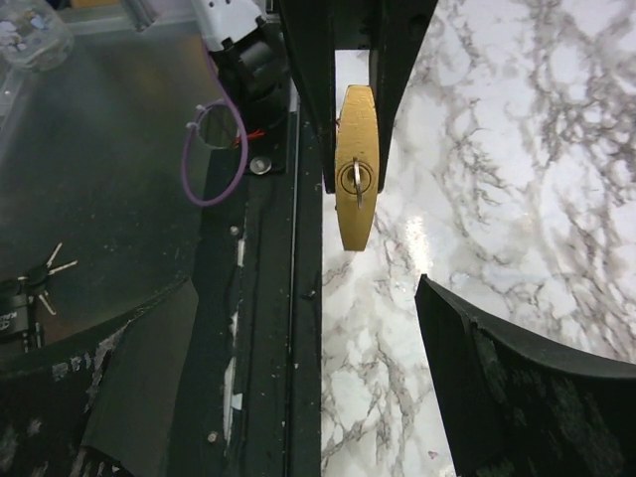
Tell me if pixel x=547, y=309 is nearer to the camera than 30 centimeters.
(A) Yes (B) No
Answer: (B)
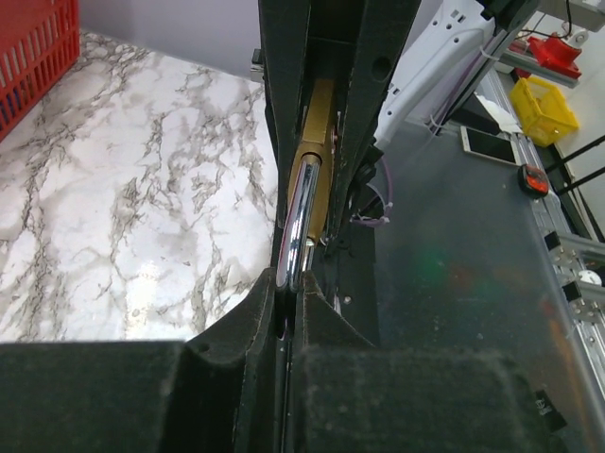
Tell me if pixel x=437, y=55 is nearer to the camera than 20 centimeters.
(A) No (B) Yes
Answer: (A)
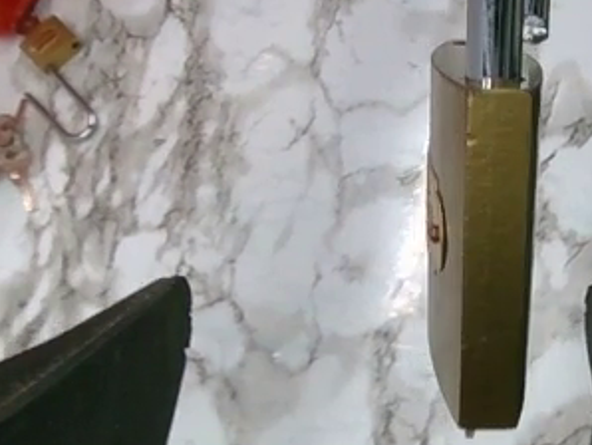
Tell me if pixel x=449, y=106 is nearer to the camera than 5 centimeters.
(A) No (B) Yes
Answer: (A)
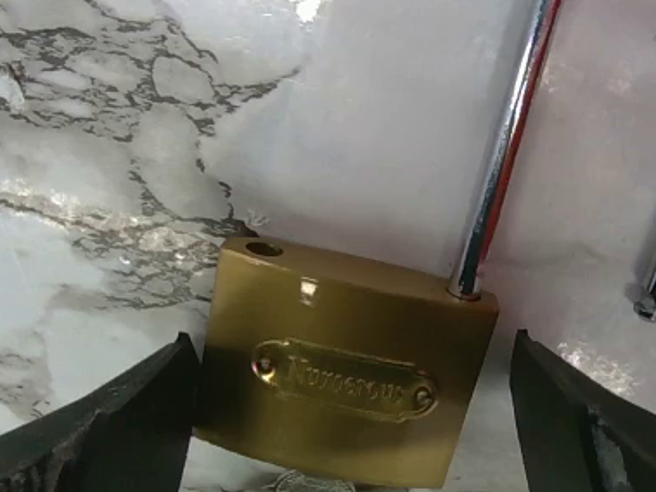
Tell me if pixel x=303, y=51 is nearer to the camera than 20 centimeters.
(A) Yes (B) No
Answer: (A)
